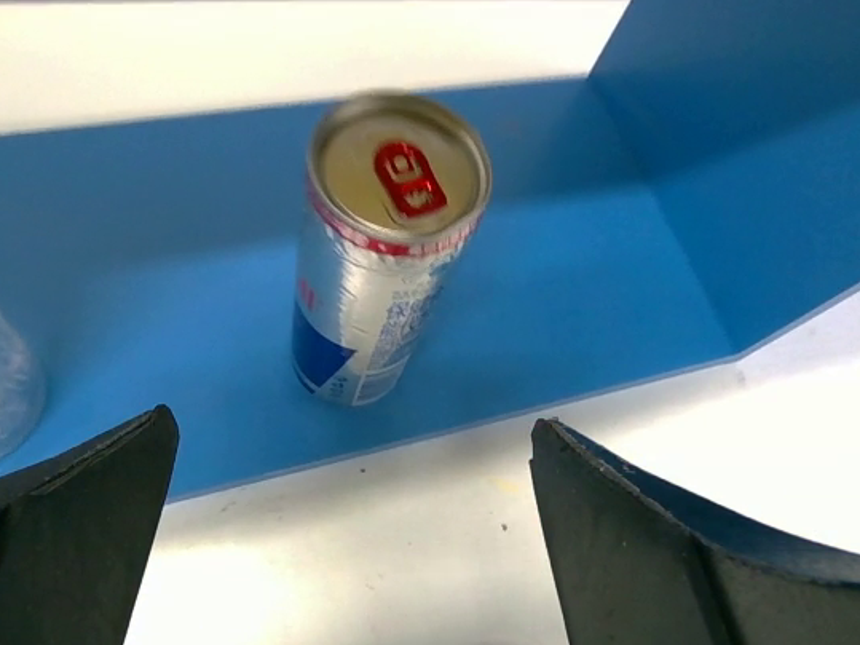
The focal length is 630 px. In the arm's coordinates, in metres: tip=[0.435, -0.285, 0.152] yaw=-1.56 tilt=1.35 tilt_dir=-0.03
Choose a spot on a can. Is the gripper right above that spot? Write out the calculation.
Can: pixel (398, 168)
Spot straight below the gripper: (306, 534)
Offset right in the picture ≈ 0.009 m
Offset up in the picture ≈ 0.071 m
Picture right, in the arm's axes = (cos(yaw), sin(yaw)) = (cos(-1.56), sin(-1.56)) = (0.011, -1.000)
Picture up, in the arm's axes = (-sin(yaw), cos(yaw)) = (1.000, 0.011)
Move = offset right · picture right + offset up · picture up = 0.009 · (0.011, -1.000) + 0.071 · (1.000, 0.011) = (0.071, -0.008) m
New position = tip + move = (0.435, -0.285) + (0.071, -0.008) = (0.506, -0.293) m
Distance to move = √(0.071² + (-0.008)²) = 0.071 m
Lined up (within 0.02 m)? 0.071 ≥ 0.02, so no
